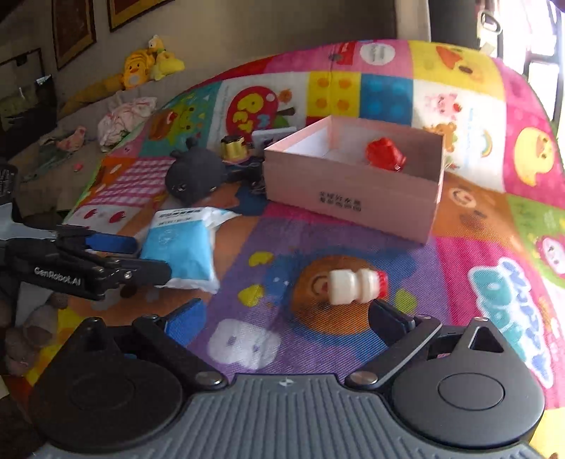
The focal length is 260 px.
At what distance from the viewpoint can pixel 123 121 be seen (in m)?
0.989

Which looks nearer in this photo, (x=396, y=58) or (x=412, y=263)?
(x=412, y=263)

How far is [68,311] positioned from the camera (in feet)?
0.648

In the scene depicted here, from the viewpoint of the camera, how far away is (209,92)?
1.669 ft

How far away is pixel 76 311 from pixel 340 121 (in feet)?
1.510

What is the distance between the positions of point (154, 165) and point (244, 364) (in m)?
0.497

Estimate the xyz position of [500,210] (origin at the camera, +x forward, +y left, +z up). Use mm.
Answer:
(327, -355, 44)

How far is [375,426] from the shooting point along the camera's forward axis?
4.1cm

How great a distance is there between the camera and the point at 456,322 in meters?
0.168

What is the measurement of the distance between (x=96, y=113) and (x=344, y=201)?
1875mm

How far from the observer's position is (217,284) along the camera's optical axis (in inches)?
8.36

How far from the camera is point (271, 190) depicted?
31.8cm

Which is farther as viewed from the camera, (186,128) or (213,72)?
(213,72)

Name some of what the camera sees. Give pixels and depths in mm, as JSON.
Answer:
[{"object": "red cap", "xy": [384, 284], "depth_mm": 196}, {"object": "crumpled cloth", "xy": [123, 116], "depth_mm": 985}, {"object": "open pink box", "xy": [349, 197], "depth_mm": 263}, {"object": "red toy", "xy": [385, 153], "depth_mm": 329}]

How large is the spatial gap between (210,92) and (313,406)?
61.0cm

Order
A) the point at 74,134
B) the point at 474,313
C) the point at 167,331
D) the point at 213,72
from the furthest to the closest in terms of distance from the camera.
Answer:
the point at 74,134
the point at 213,72
the point at 474,313
the point at 167,331

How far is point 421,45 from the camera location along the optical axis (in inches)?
15.49

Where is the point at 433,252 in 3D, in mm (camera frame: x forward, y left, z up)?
(234, -147, -15)
